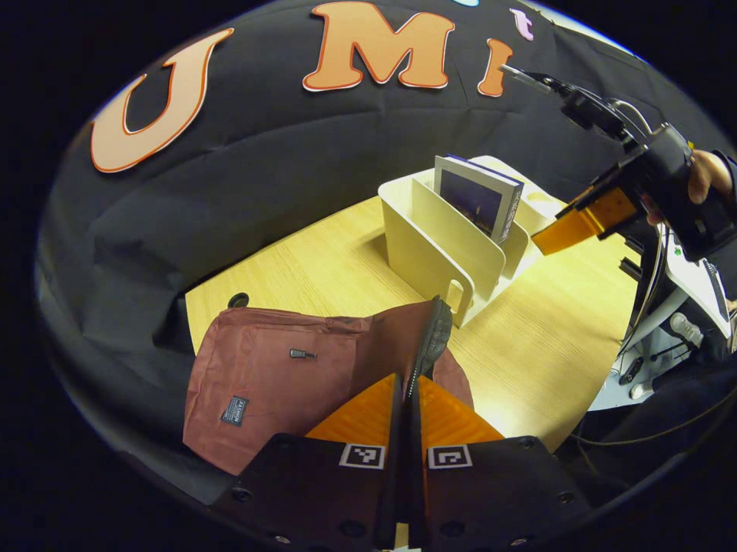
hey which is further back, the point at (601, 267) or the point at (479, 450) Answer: point at (601, 267)
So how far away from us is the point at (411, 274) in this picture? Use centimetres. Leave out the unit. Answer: 45.7
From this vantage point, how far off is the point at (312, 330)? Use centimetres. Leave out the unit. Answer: 33.6
